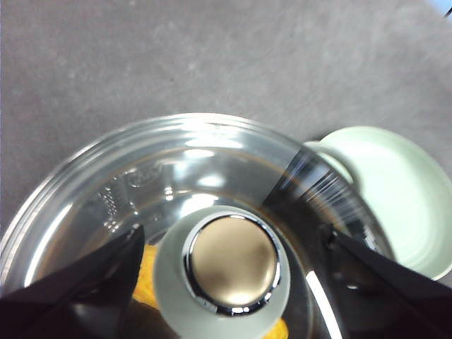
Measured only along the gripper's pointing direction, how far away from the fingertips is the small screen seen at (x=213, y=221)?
I don't see any small screen in this image.
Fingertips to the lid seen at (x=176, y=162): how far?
12.4 centimetres.
